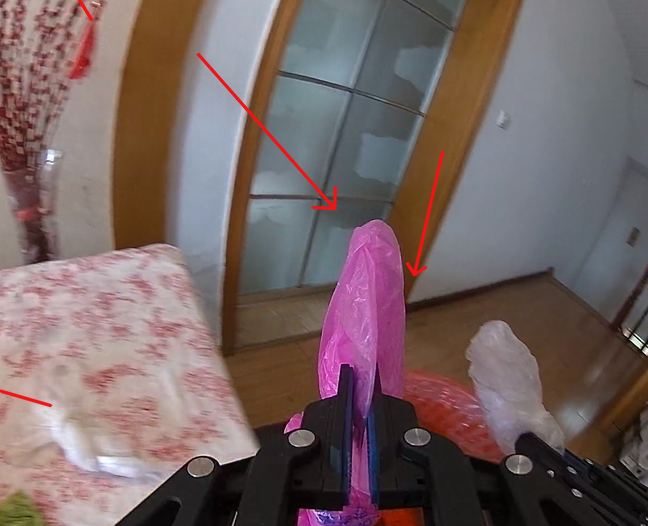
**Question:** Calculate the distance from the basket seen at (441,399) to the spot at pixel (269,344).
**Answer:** About 1.12 meters.

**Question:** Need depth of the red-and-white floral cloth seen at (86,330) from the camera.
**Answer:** About 0.30 meters.

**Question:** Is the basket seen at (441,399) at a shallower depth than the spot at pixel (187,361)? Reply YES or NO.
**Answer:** NO.

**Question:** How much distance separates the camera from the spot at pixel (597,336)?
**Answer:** About 2.30 meters.

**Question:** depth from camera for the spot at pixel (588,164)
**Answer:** About 2.24 meters.

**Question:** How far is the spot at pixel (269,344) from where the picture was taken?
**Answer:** About 1.41 meters.

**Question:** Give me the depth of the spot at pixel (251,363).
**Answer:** About 1.29 meters.

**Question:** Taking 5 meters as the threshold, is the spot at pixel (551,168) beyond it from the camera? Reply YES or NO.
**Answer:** NO.

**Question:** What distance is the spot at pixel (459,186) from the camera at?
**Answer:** About 1.49 meters.

